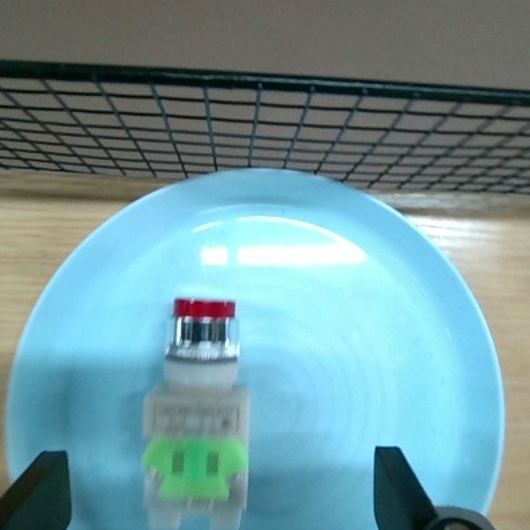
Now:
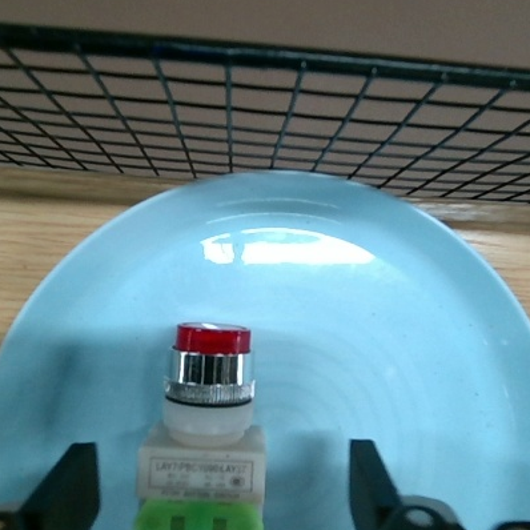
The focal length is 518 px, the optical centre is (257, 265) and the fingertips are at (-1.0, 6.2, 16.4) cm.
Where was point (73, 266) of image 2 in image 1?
[85, 254]
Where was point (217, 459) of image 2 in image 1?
[209, 405]
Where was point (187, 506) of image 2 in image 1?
[185, 444]
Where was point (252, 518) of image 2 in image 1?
[239, 453]
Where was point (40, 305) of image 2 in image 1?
[58, 288]
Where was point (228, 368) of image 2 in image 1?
[217, 332]
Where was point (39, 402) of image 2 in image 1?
[60, 368]
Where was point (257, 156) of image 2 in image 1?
[237, 157]
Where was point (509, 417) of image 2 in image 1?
[458, 374]
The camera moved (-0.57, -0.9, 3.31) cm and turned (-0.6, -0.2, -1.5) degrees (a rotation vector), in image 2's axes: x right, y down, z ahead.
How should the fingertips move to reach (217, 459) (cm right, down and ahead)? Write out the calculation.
In image 1: (209, 405)
Lens distortion: small
With the camera's turn undone = (209, 405) rotated by (0.6, 0.2, 1.5) degrees = (207, 398)
Parallax in y = 398 - 459 = -61 px
Pixels from centre = 398 - 265 = 133 px
Depth = (focal length * move down - pixels from centre * move ahead) / parallax = (518 * (-0.9) - 133 * 3.31) / (-61) = (-466.2 - 440.23) / (-61) = -906.43 / (-61) = 14.9 cm
Right of the camera = (x - centre x) * depth / focal length = (217 - 257) * 14.9 / 518 = -1.2 cm
Down from the camera = (y - centre y) * depth / focal length = (459 - 265) * 14.9 / 518 = 5.6 cm
From the fingertips = (right, down, depth) - fingertips = (-1.2, 5.6, 14.9) - (-1.0, 6.2, 16.4) = (-0.2, -0.6, -1.5) cm
Between the fingers? yes
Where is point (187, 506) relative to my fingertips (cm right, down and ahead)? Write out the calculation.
In image 1: (185, 444)
Lens distortion: small
With the camera's turn undone = (185, 444) rotated by (0.6, 0.2, 1.5) degrees = (183, 436)
Parallax in y = 436 - 506 = -70 px
Pixels from centre = 436 - 265 = 171 px
Depth = (focal length * move down - pixels from centre * move ahead) / parallax = (518 * (-0.9) - 171 * 3.31) / (-70) = (-466.2 - 566.01) / (-70) = -1032.21 / (-70) = 14.7 cm
Right of the camera = (x - centre x) * depth / focal length = (187 - 257) * 14.7 / 518 = -2.0 cm
Down from the camera = (y - centre y) * depth / focal length = (506 - 265) * 14.7 / 518 = 6.8 cm
From the fingertips = (right, down, depth) - fingertips = (-2.0, 6.8, 14.7) - (-1.0, 6.2, 16.4) = (-1.0, 0.6, -1.7) cm
Between the fingers? yes
